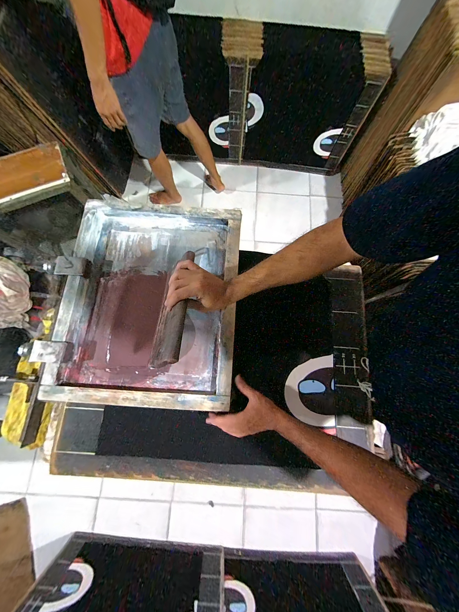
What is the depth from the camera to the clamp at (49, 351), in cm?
53.4
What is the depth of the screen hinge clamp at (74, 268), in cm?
57.6
